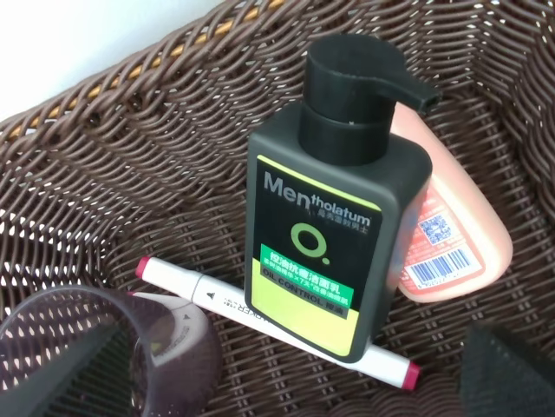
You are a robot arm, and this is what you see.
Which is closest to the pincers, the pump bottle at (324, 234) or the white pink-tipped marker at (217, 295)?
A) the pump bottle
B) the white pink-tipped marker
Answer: A
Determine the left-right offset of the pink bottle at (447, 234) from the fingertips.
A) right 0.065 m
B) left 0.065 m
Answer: A
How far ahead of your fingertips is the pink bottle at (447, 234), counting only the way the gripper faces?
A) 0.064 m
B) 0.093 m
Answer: B
